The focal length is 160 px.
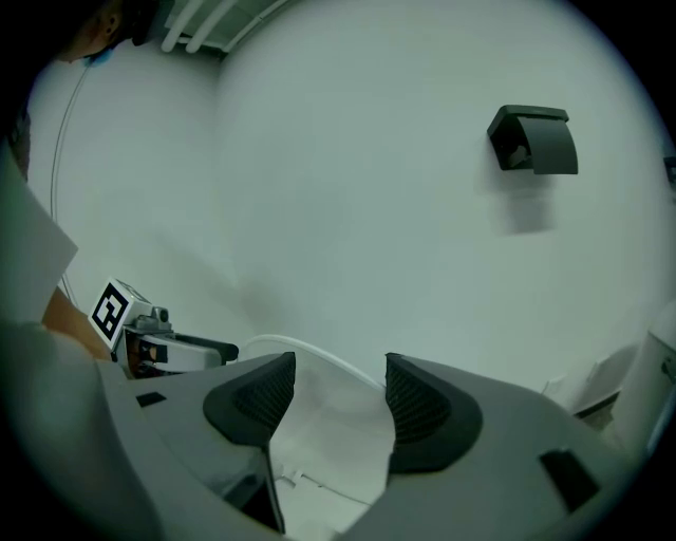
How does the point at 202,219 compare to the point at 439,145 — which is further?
the point at 202,219

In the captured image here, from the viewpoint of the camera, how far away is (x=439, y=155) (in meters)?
0.27

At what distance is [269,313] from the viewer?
673 mm

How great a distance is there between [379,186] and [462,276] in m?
0.29

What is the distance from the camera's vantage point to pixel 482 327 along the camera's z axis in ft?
1.02

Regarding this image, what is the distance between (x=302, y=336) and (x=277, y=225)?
43.6 cm

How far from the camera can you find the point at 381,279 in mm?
408

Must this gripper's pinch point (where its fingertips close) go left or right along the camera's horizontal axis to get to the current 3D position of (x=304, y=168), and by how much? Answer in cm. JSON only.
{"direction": "left", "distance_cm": 9.3}

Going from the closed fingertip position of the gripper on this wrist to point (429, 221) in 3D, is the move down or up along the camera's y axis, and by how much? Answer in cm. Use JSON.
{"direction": "up", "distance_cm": 16.8}

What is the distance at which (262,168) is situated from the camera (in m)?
0.50

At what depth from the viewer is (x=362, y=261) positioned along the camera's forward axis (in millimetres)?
419

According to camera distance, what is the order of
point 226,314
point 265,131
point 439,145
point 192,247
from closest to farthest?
point 439,145 → point 265,131 → point 192,247 → point 226,314

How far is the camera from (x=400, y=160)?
12.25 inches

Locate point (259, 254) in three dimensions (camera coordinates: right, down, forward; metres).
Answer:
(-0.319, -0.075, 0.607)

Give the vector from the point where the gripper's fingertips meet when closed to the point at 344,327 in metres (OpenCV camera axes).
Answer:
(0.029, 0.123, 0.394)

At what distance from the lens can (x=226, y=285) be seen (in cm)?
71.2

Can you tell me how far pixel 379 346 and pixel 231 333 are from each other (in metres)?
0.71

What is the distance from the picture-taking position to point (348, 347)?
51.7 cm

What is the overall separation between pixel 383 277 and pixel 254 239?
0.53 metres

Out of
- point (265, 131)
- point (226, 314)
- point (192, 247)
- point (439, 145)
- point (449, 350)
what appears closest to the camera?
point (439, 145)

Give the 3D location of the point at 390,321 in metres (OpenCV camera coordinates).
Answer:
(0.147, 0.138, 0.425)

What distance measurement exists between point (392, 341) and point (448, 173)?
458 millimetres

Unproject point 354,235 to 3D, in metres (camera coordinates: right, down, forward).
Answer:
(0.043, -0.099, 0.411)

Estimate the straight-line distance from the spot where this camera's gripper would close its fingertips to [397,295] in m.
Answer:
0.33

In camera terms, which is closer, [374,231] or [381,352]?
[374,231]

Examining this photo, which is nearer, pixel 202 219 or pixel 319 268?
pixel 319 268

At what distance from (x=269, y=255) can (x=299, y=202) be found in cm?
23.8
